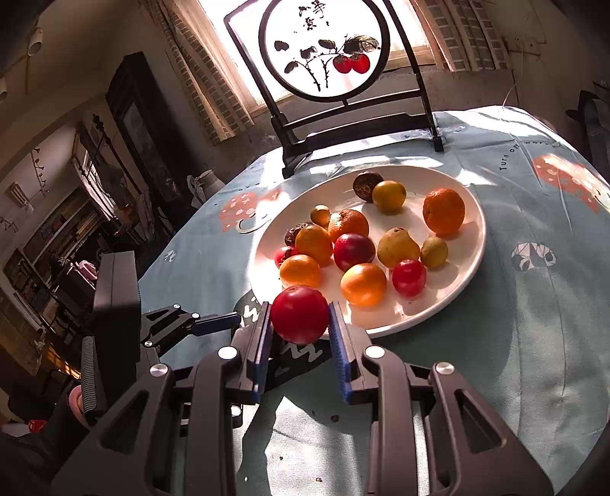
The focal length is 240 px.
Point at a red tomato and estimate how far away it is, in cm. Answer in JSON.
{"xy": [300, 314], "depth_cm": 10.9}
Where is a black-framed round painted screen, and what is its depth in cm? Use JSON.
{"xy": [324, 53], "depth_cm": 35.8}
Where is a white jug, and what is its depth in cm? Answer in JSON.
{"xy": [208, 183], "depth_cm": 106.5}
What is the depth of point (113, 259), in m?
0.117
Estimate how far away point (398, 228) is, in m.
0.195
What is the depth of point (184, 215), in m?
1.731
